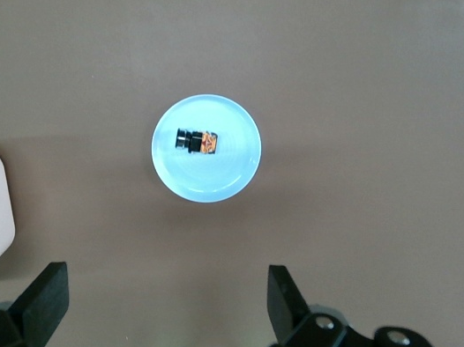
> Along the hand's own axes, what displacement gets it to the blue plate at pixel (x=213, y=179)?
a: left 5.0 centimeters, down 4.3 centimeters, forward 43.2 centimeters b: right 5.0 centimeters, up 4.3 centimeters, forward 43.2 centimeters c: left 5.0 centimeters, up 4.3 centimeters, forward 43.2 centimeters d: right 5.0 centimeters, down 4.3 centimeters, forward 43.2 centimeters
d: right 5.0 centimeters, down 4.3 centimeters, forward 43.2 centimeters
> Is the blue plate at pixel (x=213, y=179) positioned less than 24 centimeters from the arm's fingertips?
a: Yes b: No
b: No
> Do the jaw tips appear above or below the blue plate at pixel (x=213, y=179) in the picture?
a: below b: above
a: below
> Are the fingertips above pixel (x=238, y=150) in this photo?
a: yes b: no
b: no
